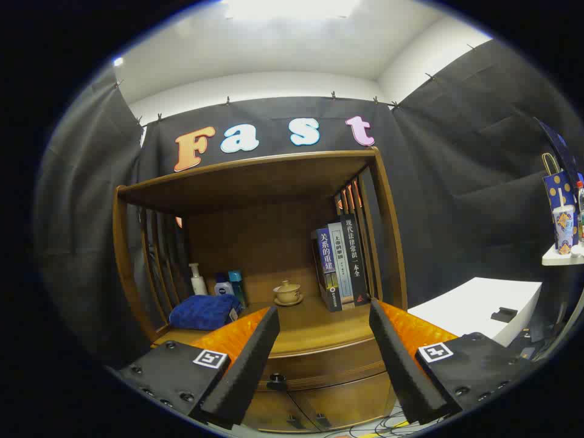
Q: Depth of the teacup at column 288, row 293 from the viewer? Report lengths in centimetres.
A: That's 54.8 centimetres.
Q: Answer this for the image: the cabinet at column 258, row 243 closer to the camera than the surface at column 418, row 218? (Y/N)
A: Y
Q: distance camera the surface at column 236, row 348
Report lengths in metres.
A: It's about 0.077 metres away.
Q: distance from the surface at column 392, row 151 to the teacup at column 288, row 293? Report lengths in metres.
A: About 1.326 metres, straight-line.
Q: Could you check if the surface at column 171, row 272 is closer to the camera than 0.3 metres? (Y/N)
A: N
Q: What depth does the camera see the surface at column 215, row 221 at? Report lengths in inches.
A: 26.3 inches or so.
